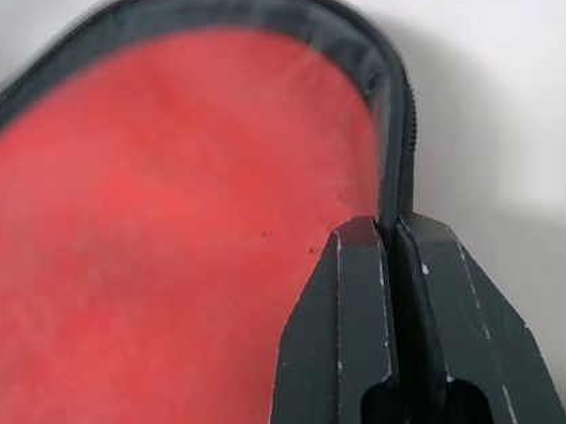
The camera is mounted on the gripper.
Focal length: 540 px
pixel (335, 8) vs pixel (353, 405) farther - pixel (335, 8)
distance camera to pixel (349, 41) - 13 centimeters
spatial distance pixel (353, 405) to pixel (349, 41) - 10 centimeters
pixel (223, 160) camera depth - 14 centimeters
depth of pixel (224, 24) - 16 centimeters
